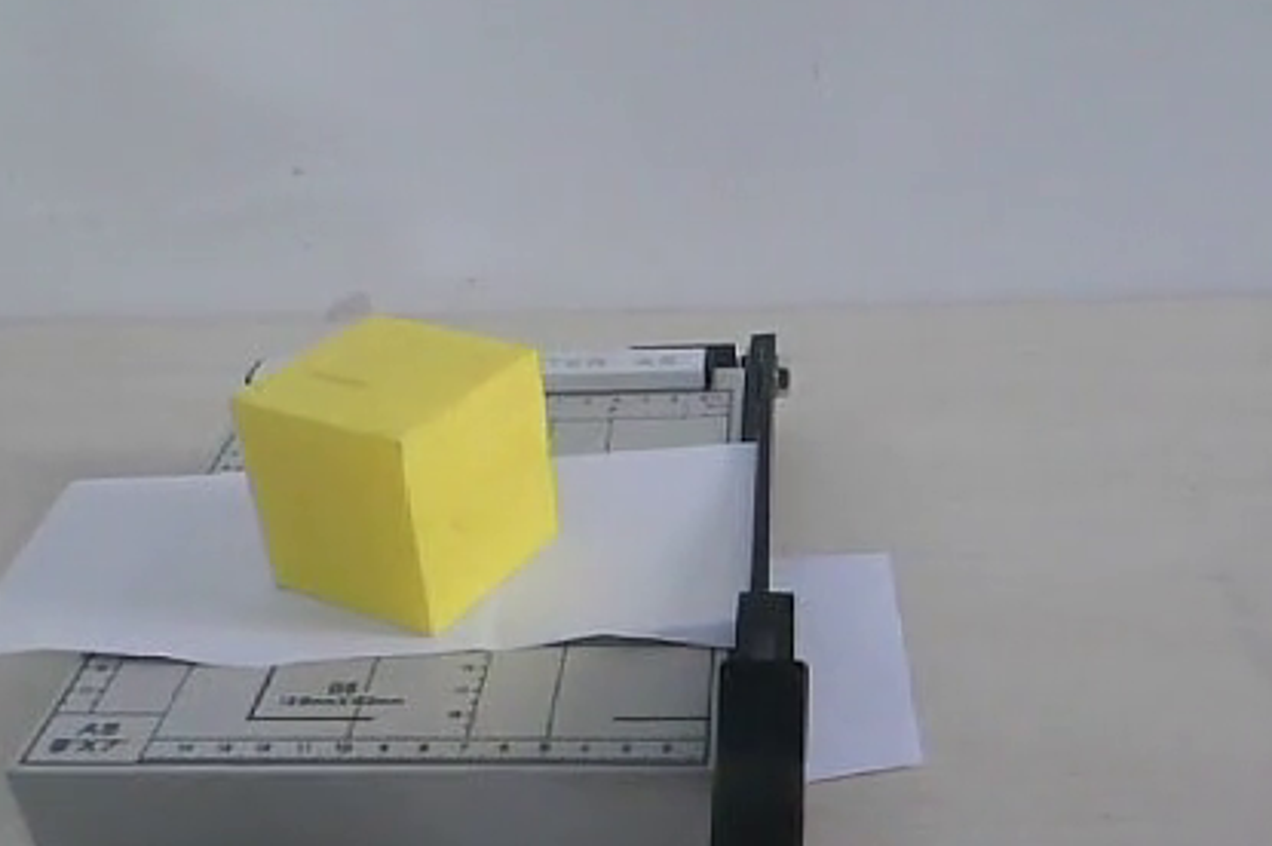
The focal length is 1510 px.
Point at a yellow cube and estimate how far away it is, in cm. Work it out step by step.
Position in the image: (396, 470)
Opposite edges: (255, 494), (553, 457)
Span in the image = √((553 - 255)² + (494 - 457)²) = 300 px
Physical span ≈ 8.2 cm
Distance = focal length × physical span / span in the image = 1510 × 8.2 / 300 = 41.3 cm
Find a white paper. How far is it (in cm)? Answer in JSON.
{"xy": [111, 583], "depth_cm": 43.8}
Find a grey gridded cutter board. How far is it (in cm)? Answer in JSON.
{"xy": [360, 755], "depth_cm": 36.8}
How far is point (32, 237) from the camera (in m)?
0.685
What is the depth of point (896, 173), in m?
0.624
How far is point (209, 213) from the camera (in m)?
0.668
